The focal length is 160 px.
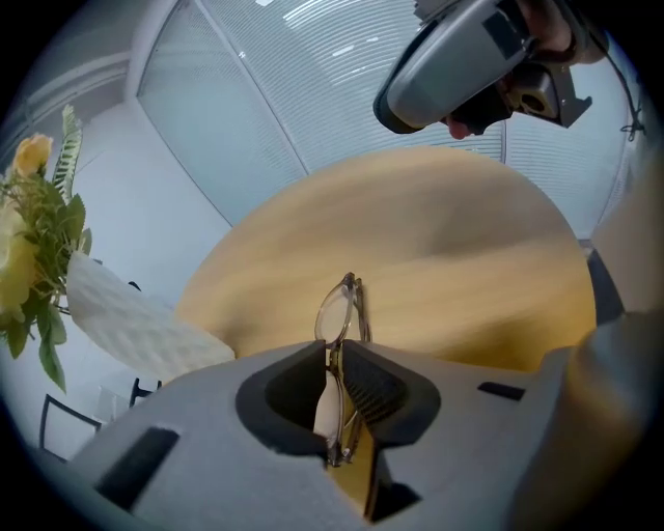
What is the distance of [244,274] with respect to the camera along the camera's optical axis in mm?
286

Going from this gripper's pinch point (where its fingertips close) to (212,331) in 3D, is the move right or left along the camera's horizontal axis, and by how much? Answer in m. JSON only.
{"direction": "left", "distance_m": 0.206}

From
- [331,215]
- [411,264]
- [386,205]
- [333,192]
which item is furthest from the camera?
[333,192]

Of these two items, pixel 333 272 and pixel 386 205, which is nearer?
pixel 333 272

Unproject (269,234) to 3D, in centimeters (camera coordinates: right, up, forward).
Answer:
(-15.8, 7.5, 37.1)

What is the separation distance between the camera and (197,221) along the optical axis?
121.2 cm

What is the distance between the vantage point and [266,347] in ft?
0.482

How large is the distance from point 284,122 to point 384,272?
96.1 cm

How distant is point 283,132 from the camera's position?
0.686 m

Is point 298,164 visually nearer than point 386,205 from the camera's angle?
No

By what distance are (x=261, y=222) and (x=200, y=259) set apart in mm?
1371

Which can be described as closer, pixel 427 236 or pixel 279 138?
pixel 427 236

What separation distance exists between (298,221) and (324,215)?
7.3 cm

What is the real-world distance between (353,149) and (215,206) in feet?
4.537

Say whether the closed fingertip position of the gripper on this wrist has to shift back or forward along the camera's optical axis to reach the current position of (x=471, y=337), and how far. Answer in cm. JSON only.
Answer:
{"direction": "back", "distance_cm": 3.0}

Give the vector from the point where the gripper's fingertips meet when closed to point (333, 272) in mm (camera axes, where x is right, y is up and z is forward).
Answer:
(-7, 44, 75)

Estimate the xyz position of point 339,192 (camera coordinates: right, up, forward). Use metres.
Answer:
(0.018, 0.180, 0.368)

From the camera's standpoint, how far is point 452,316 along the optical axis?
3.81 inches

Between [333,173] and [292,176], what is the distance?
1.603 ft

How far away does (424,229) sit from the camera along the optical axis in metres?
0.169

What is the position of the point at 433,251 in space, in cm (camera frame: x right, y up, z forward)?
(10.3, 1.4, 14.4)

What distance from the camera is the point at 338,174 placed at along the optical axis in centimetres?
49.9

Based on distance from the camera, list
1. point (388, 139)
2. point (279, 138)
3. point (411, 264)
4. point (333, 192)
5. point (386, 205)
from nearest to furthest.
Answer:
point (411, 264), point (386, 205), point (333, 192), point (388, 139), point (279, 138)

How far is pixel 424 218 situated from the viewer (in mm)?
182

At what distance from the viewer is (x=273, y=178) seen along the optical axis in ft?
3.082

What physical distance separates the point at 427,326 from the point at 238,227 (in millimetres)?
746

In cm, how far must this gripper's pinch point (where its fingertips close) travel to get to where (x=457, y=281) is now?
10.5
